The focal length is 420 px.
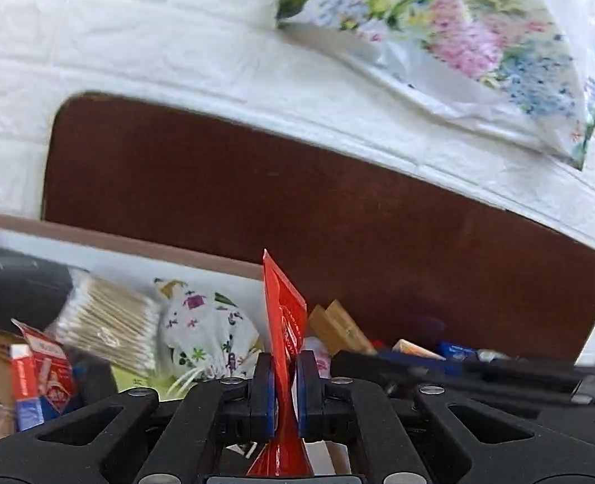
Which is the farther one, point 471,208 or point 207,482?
point 471,208

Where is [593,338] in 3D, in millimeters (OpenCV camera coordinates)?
(644, 197, 719)

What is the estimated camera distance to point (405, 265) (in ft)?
1.519

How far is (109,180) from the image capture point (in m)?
0.352

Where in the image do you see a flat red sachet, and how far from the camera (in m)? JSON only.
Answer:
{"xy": [284, 319], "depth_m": 0.158}

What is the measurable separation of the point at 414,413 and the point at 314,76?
0.358 meters

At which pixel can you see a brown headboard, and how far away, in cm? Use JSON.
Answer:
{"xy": [377, 241], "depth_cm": 44.3}

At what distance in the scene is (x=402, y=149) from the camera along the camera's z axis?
0.439 metres

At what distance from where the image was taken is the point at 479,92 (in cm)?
39.6

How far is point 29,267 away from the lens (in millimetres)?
304

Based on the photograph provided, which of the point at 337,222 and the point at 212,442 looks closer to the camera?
the point at 212,442

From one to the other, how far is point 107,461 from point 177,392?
0.232m

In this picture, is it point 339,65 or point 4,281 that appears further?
point 339,65

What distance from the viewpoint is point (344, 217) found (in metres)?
0.424

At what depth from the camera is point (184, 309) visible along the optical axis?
12.44 inches

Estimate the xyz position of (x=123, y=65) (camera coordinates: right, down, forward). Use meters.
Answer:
(-0.156, -0.162, 0.332)

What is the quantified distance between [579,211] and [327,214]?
0.450 meters

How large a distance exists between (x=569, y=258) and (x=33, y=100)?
2.340ft

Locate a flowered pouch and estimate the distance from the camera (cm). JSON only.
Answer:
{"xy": [204, 330], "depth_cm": 29.0}

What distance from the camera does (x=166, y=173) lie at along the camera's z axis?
364 mm
